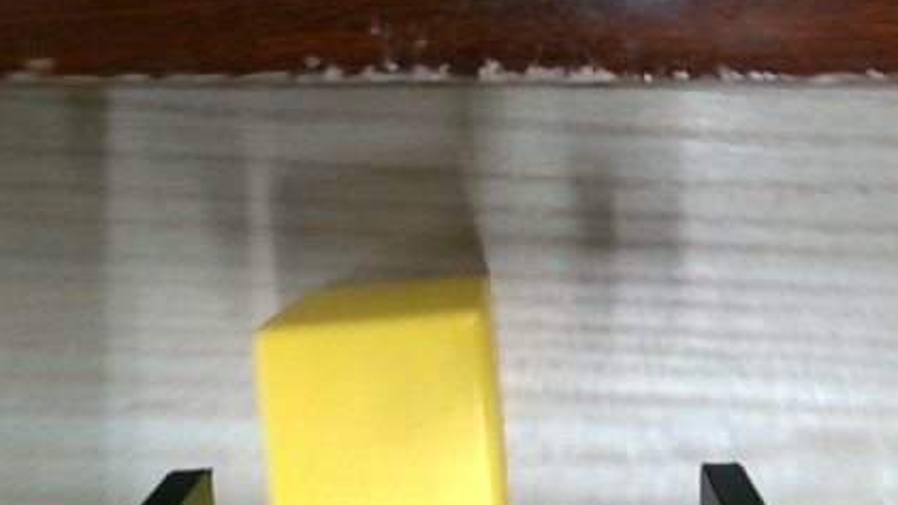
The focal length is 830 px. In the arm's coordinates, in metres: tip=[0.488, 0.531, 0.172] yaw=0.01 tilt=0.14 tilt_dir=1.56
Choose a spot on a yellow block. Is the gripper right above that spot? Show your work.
Yellow block: at (380, 416)
Going straight down, the gripper lands at: (458, 480)
Error right in the picture ≈ -0.014 m
Error up in the picture ≈ 0.014 m
Picture right, in the arm's axes = (cos(yaw), sin(yaw)) = (cos(0.01), sin(0.01)) = (1.000, 0.010)
Picture up, in the arm's axes = (-sin(yaw), cos(yaw)) = (-0.010, 1.000)
Move = error right * picture right + error up * picture up = -0.014 * (1.000, 0.010) + 0.014 * (-0.010, 1.000) = (-0.014, 0.014) m
Goal = tip + move = (0.488, 0.531) + (-0.014, 0.014) = (0.474, 0.545) m
Distance to move = sqrt((-0.014)^2 + 0.014^2) = 0.01980 m
Lined up (within 0.02 m)? 0.01980 < 0.02, so yes
